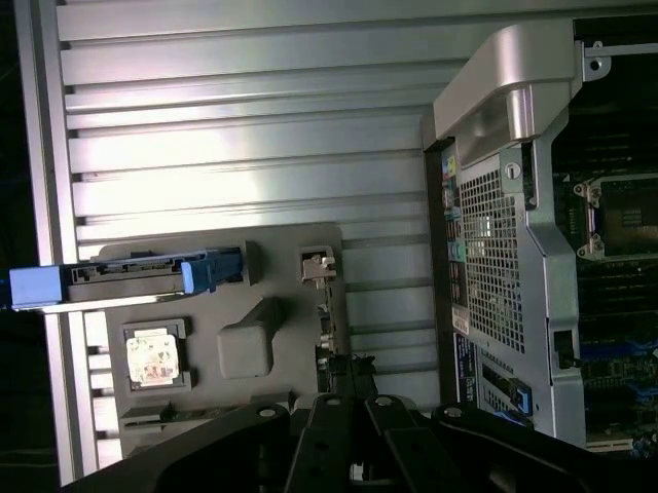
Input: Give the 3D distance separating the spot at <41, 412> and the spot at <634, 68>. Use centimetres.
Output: Roughly 156.0 centimetres
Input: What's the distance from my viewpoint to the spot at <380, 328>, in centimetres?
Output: Roughly 37.5 centimetres
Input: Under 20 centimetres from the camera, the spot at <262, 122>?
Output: No
